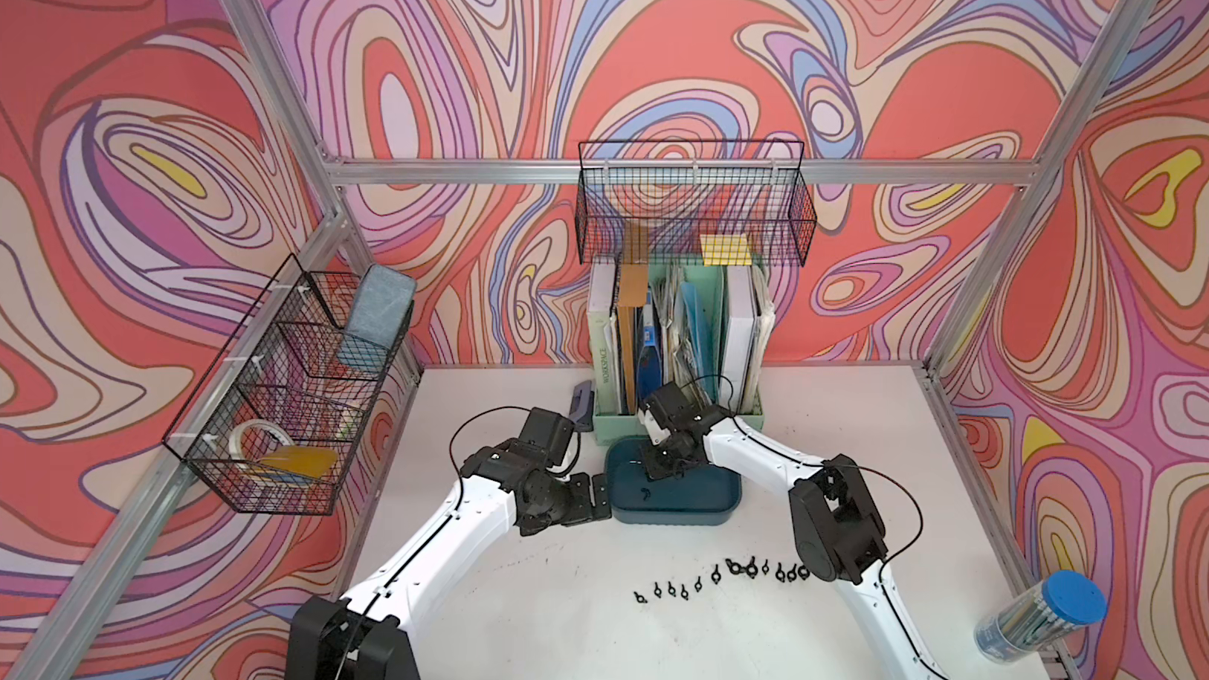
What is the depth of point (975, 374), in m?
1.12
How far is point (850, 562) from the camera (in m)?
0.63
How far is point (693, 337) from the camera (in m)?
0.93
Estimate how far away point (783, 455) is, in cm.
68.4
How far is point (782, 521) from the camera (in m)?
1.00
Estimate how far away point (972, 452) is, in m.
1.14
